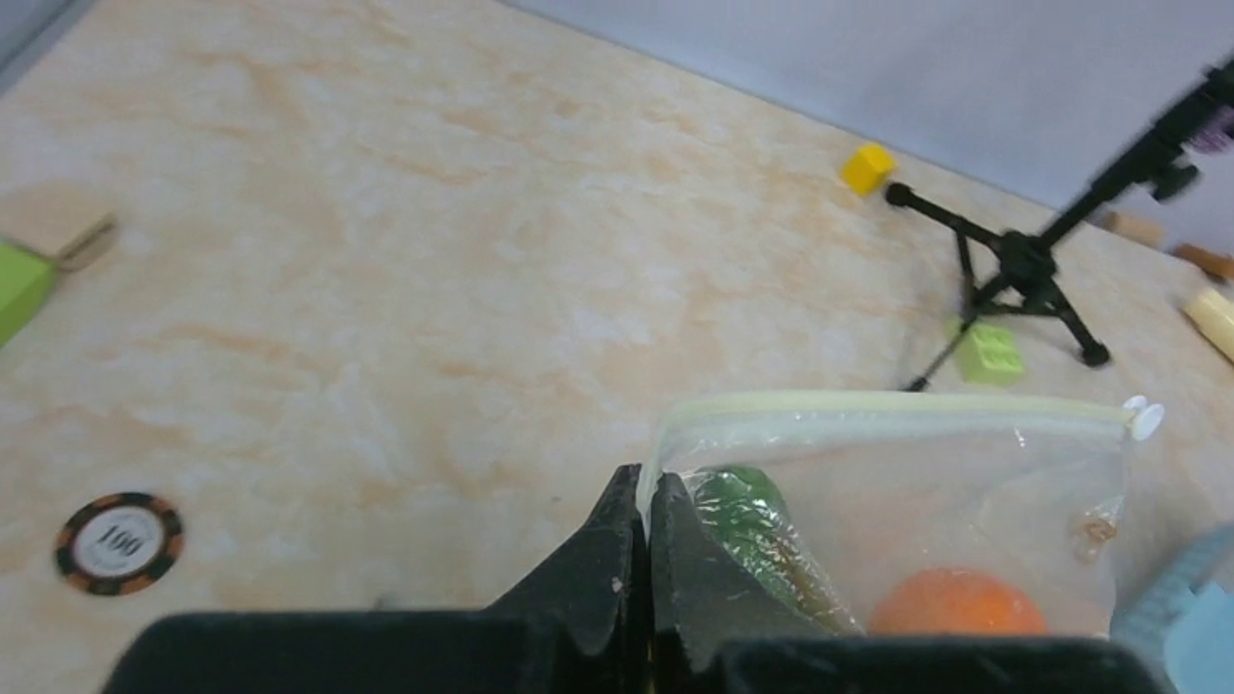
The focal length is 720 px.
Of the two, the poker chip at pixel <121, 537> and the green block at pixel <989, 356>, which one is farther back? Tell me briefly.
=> The green block, by depth.
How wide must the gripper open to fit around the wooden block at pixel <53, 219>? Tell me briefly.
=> Somewhere near 1.9 inches.
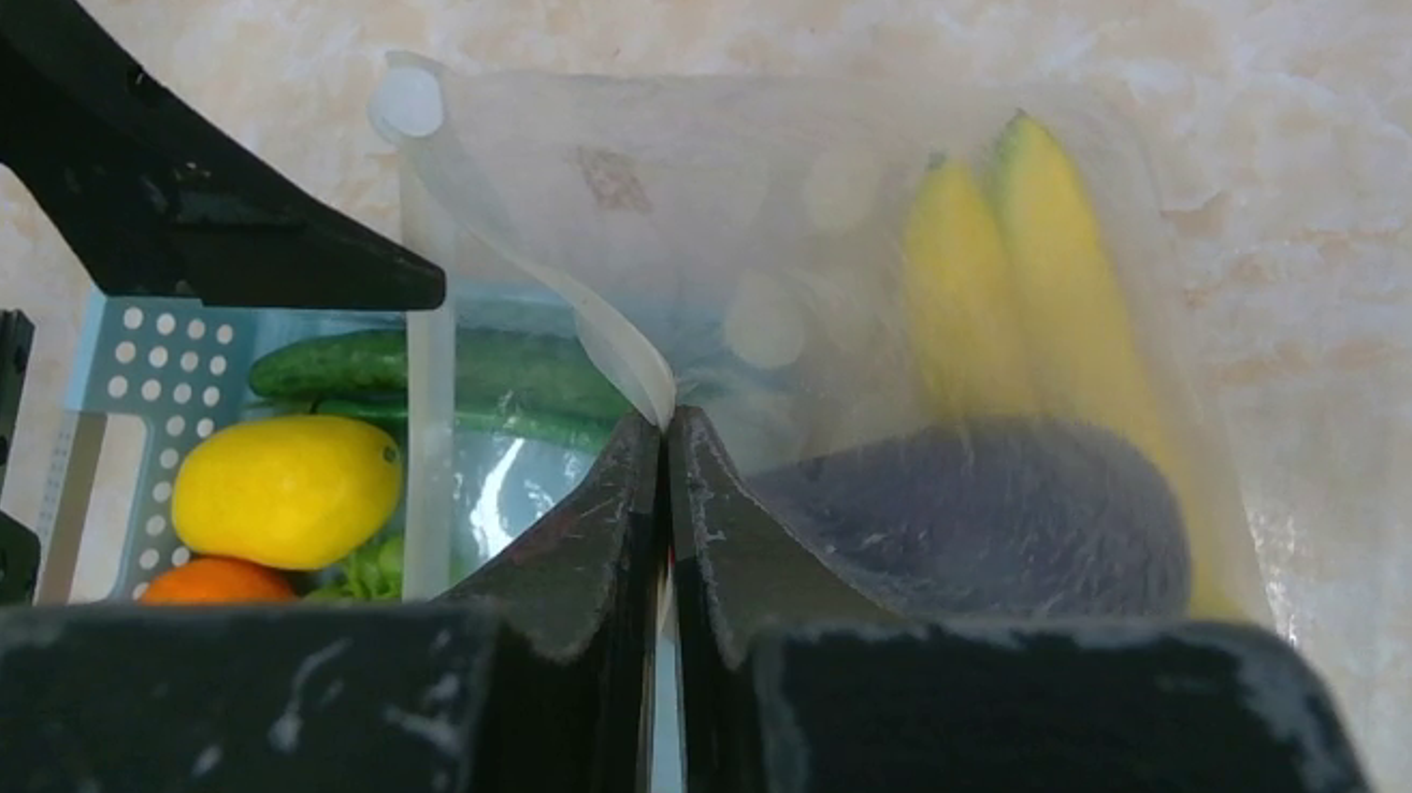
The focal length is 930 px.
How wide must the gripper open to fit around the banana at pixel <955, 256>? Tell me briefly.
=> Somewhere near 1.5 inches.
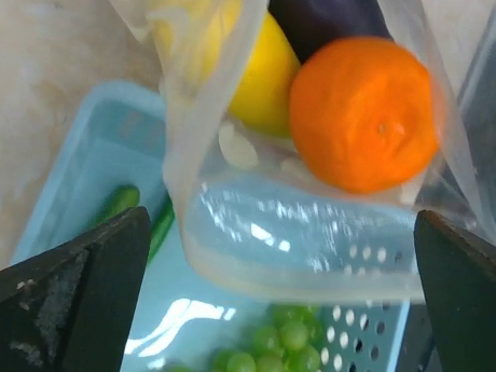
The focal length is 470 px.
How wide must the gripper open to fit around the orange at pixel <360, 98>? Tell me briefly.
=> Somewhere near 2.8 inches.
